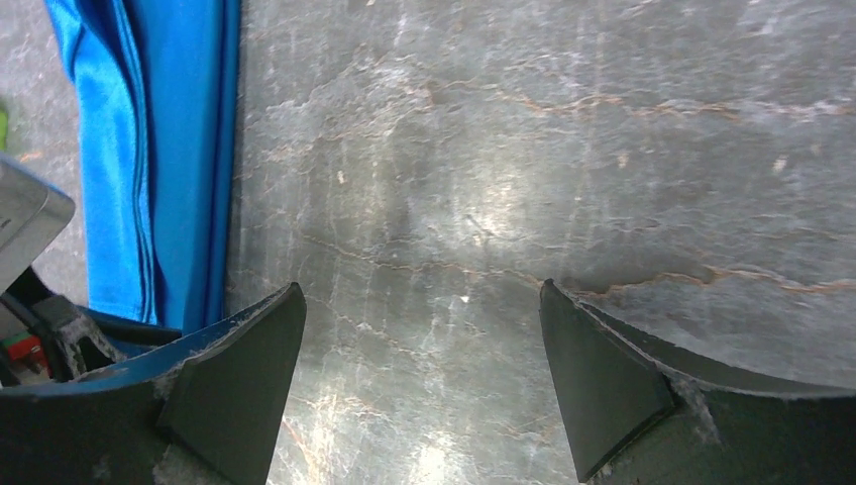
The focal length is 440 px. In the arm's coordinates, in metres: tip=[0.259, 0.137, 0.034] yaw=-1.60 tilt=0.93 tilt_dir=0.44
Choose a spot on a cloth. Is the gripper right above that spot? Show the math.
Cloth: pixel (152, 152)
Going straight down, the gripper lands at: (458, 280)
Error right in the picture ≈ -0.204 m
Error up in the picture ≈ 0.062 m
Picture right, in the arm's axes = (cos(yaw), sin(yaw)) = (cos(-1.60), sin(-1.60)) = (-0.029, -1.000)
Picture up, in the arm's axes = (-sin(yaw), cos(yaw)) = (1.000, -0.029)
Move = error right * picture right + error up * picture up = -0.204 * (-0.029, -1.000) + 0.062 * (1.000, -0.029) = (0.068, 0.202) m
New position = tip + move = (0.259, 0.137) + (0.068, 0.202) = (0.327, 0.339) m
Length of the move = sqrt(0.068^2 + 0.202^2) = 0.213 m
Lined up (within 0.02 m)? 0.213 >= 0.02, so no
